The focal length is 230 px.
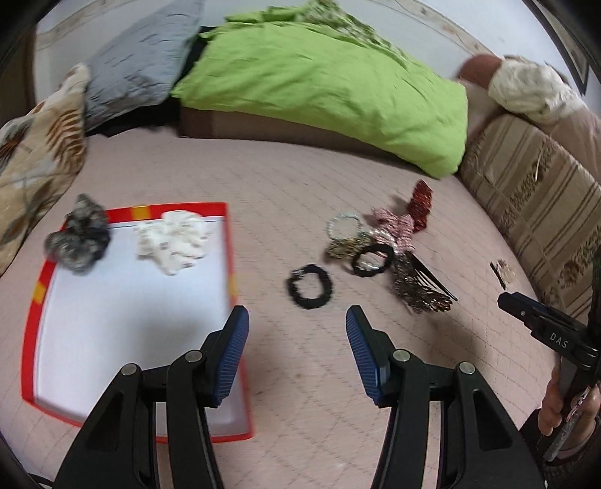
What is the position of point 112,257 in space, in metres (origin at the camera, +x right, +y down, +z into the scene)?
(-0.231, 0.008, 0.218)

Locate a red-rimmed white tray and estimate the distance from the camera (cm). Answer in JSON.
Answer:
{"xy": [227, 241], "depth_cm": 25.9}

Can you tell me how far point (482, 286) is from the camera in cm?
31.6

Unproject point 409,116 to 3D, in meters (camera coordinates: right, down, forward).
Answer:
(0.248, -0.302, 0.406)

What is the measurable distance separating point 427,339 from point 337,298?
0.13 meters

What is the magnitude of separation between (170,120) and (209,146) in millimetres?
207

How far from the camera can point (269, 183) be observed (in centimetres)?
37.5

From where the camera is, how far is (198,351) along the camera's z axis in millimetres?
77

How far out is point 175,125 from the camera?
0.49m

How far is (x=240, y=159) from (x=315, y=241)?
0.780ft

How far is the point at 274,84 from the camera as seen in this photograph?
36.2 cm

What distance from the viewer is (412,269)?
0.867ft

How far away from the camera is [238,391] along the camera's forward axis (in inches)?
6.71

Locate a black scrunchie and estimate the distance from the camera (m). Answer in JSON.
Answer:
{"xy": [309, 287], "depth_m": 0.264}

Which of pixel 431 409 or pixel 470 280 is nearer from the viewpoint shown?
pixel 431 409

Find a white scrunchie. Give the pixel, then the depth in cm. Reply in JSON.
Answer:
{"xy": [171, 241], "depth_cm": 21.7}

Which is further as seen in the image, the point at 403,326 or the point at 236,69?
the point at 236,69

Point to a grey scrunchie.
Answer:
(79, 237)

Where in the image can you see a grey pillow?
[139, 63]

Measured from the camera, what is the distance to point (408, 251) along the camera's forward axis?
29.4 centimetres

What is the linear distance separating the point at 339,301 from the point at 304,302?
0.04 m

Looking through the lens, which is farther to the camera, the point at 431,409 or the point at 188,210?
the point at 188,210
